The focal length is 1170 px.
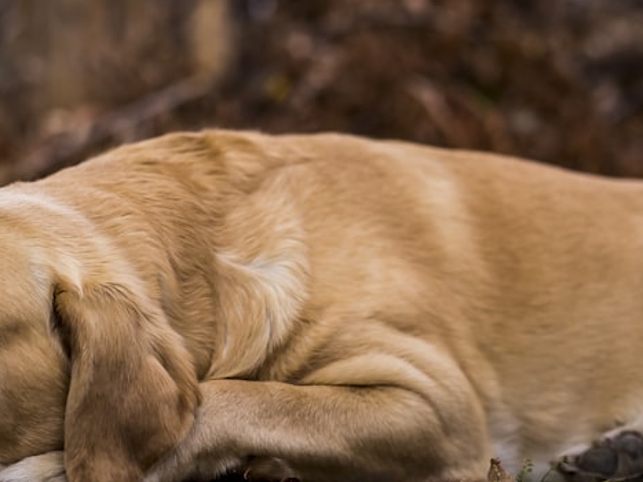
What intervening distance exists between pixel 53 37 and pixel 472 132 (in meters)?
3.04

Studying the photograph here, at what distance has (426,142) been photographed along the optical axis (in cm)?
586

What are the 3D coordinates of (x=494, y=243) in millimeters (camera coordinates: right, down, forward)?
(549, 5, 3784)

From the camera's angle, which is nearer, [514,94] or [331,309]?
[331,309]

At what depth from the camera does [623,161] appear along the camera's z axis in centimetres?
594

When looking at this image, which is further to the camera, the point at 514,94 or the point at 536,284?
the point at 514,94

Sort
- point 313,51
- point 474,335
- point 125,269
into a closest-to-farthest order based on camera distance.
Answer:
point 125,269, point 474,335, point 313,51

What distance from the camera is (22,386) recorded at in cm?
285

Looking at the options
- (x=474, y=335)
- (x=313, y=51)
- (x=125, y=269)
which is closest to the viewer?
(x=125, y=269)

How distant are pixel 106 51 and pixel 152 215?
3.68 meters

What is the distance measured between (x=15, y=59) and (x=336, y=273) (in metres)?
4.52

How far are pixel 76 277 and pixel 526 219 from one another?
5.28 feet

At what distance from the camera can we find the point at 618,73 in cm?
694

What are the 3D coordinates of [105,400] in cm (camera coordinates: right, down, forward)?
(-51, 38, 276)

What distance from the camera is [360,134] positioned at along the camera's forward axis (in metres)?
5.98

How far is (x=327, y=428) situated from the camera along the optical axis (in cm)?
303

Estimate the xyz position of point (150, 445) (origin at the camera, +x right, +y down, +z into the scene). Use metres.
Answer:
(-0.41, 0.49, 2.79)

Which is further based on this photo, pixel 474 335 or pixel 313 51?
pixel 313 51

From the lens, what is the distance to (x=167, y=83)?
649cm

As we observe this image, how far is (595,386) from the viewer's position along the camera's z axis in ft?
12.2

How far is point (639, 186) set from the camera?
418 cm

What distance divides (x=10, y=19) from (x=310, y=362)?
16.4 ft

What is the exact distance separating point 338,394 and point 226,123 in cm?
295
